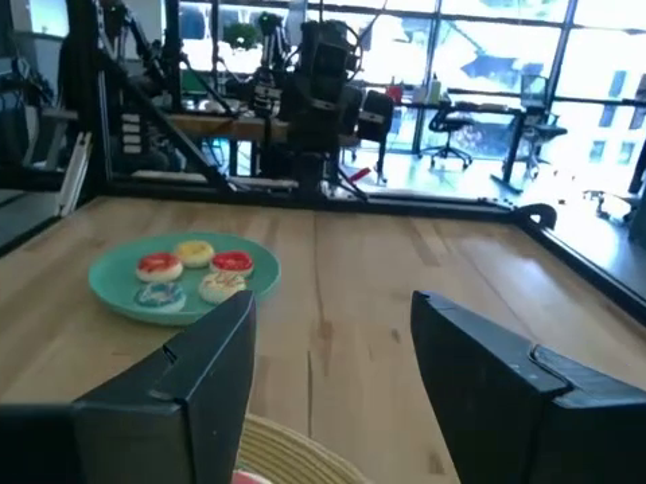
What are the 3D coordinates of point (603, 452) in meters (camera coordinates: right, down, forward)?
(0.032, 0.024, 0.051)

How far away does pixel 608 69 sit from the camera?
164.93 inches

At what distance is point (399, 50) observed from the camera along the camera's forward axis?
433.1 centimetres

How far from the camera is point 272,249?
586 mm

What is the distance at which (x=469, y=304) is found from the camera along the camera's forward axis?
19.50 inches

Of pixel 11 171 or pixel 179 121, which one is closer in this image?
pixel 11 171

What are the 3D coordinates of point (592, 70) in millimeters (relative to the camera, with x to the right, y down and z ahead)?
(2533, -1615, 4219)

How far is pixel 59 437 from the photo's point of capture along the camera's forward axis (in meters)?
0.032

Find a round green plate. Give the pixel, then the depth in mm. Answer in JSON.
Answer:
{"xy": [115, 285], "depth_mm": 438}

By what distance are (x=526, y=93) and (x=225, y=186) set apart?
444.6cm

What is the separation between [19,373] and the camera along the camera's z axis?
12.64 inches

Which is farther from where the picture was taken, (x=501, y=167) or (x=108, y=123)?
(x=501, y=167)

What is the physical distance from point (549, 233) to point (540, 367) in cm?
71.6

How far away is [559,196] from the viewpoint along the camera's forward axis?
4443 mm

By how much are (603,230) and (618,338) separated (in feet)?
12.857

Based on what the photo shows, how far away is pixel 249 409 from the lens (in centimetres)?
31.5

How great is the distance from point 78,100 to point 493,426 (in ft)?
2.549

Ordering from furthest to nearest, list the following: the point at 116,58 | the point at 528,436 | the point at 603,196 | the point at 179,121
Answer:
the point at 603,196
the point at 179,121
the point at 116,58
the point at 528,436
